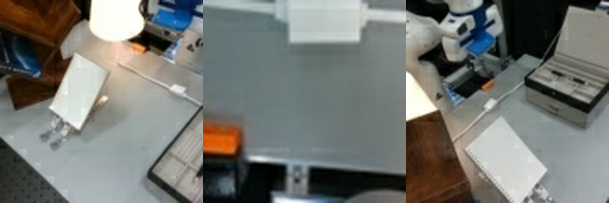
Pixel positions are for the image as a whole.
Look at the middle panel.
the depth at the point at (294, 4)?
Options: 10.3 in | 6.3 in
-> 10.3 in
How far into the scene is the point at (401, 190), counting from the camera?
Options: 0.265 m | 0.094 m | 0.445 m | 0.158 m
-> 0.445 m
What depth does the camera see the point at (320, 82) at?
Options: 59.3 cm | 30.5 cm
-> 30.5 cm
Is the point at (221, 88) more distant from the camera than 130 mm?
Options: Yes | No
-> Yes
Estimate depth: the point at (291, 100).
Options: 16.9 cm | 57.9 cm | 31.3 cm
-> 31.3 cm
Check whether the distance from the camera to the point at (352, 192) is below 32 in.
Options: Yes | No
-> Yes
